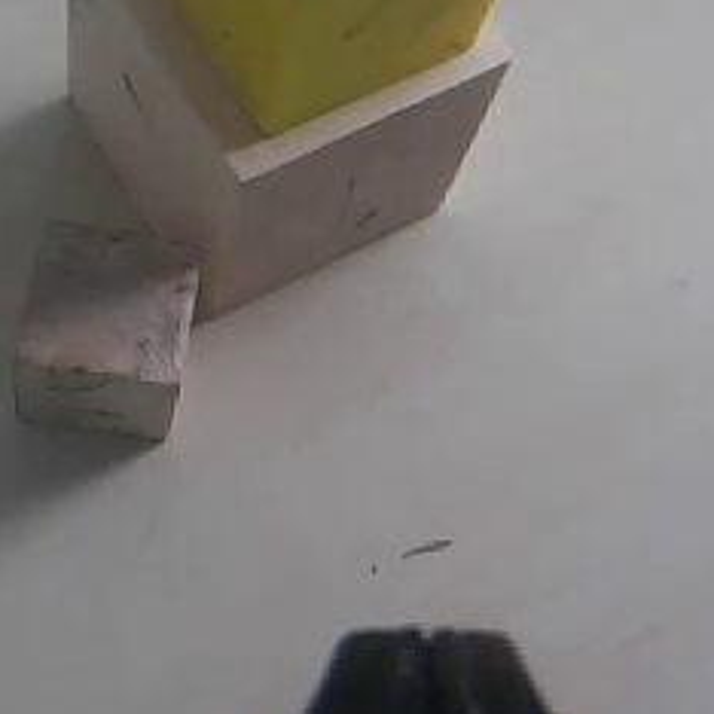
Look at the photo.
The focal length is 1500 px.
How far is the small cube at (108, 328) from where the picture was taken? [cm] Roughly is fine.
~36 centimeters.

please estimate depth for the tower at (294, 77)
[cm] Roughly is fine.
~33 centimeters.

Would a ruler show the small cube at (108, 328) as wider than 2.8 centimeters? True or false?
True.

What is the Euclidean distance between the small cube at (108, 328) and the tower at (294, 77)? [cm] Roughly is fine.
~8 centimeters.

